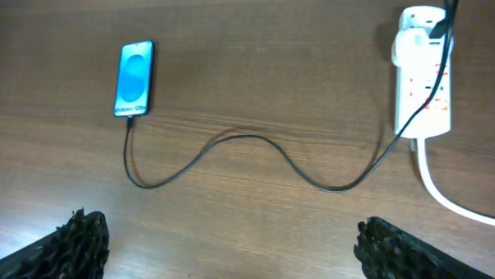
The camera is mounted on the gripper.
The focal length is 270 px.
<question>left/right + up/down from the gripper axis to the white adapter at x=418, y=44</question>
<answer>25.1 cm to the right, then 2.7 cm up.</answer>
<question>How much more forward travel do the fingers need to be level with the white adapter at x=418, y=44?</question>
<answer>31.8 cm.</answer>
